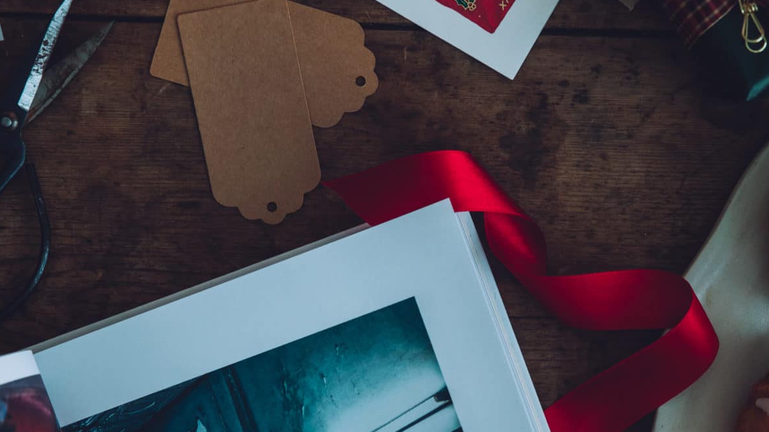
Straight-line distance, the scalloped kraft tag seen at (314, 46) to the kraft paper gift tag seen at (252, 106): 4.0 centimeters.
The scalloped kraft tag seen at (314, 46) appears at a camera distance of 49.1 centimeters.
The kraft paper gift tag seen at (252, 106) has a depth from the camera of 49.1 centimeters.
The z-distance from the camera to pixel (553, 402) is 49.4 centimeters.
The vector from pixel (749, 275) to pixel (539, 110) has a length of 12.5 centimeters.
